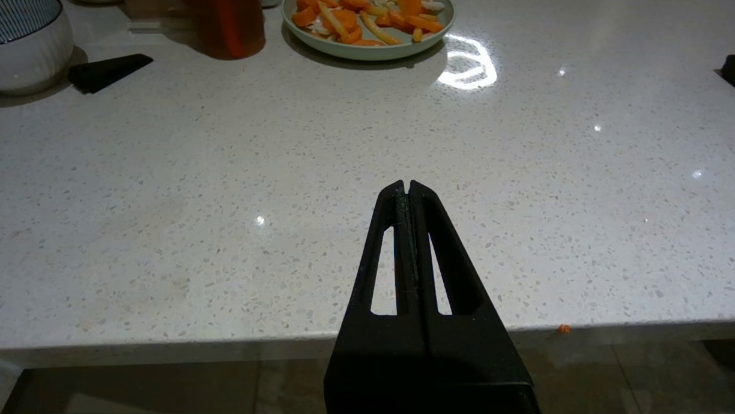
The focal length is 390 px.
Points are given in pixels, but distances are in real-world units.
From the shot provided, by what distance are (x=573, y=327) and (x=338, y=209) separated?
6.51 inches

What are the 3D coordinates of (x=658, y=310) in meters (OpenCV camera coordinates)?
(0.173, 0.062, 0.230)

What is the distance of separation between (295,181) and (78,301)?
152mm

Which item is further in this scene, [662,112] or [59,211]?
[662,112]

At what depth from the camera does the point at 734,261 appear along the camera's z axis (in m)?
0.26

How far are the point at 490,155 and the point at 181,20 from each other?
0.35 metres

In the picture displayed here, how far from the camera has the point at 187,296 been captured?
0.23 metres

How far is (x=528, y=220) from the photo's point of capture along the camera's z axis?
27.6 cm

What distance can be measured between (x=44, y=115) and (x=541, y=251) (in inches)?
16.49

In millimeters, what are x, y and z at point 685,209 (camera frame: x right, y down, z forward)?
(235, 2, 285)

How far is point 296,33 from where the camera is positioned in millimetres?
403

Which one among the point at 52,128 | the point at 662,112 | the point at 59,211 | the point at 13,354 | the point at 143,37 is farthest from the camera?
the point at 143,37

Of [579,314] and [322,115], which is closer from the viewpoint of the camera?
[579,314]

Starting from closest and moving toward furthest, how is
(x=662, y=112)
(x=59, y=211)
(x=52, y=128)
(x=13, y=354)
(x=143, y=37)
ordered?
1. (x=13, y=354)
2. (x=59, y=211)
3. (x=52, y=128)
4. (x=662, y=112)
5. (x=143, y=37)

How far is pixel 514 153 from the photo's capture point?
324 mm

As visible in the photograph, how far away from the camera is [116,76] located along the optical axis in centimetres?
37.7

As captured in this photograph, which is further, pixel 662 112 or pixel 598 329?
pixel 662 112

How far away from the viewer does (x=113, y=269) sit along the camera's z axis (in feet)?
0.81

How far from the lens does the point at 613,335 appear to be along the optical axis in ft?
0.76

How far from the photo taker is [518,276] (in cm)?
24.5

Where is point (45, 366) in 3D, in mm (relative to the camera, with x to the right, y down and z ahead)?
(-185, 92, 225)

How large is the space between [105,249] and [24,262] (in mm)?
46

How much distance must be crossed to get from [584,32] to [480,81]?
201 mm
